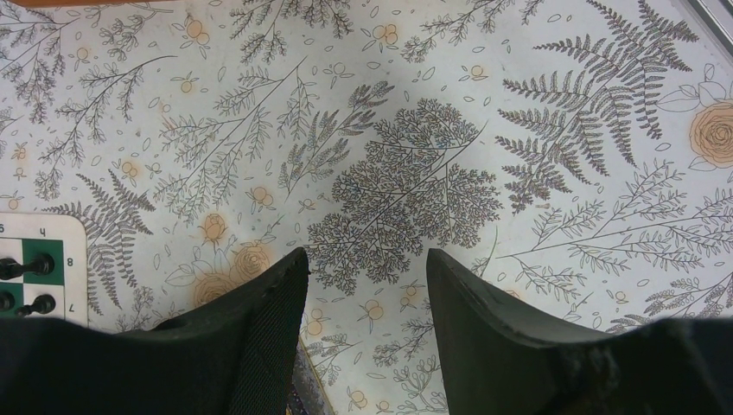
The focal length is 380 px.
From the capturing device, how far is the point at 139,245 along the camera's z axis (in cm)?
29.1

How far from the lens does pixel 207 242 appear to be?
0.284m

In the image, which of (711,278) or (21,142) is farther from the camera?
(21,142)

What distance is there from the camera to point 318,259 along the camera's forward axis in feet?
0.899

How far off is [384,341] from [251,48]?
0.768 ft

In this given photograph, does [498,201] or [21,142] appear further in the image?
[21,142]

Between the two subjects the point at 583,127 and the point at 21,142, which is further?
the point at 21,142

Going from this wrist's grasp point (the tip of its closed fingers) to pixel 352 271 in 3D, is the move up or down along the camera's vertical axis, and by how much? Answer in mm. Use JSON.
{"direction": "down", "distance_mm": 25}

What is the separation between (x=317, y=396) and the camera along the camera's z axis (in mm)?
281

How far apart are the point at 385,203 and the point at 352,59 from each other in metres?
0.104

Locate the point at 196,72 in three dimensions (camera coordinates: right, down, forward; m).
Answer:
(-0.129, -0.104, 0.276)

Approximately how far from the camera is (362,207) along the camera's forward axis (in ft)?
0.878

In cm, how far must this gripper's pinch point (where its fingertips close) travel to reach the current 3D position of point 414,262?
12.2

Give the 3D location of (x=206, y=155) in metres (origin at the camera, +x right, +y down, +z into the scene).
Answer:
(-0.123, -0.042, 0.279)

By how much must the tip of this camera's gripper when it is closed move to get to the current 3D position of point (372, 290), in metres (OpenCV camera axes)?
(0.003, 0.039, 0.121)

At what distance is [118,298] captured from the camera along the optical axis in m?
0.296

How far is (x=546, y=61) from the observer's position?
247 millimetres

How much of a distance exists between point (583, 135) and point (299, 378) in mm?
266

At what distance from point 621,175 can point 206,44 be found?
30.6 cm

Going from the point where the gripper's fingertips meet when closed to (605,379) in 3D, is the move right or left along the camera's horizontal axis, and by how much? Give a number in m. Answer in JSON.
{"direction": "right", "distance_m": 0.028}

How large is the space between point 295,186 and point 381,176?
0.063 meters

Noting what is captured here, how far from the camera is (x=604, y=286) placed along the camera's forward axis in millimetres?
251

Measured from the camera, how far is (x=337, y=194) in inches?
10.60

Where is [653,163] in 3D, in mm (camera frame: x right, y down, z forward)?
(186, -31, 243)

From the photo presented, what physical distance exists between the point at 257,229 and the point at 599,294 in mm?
245
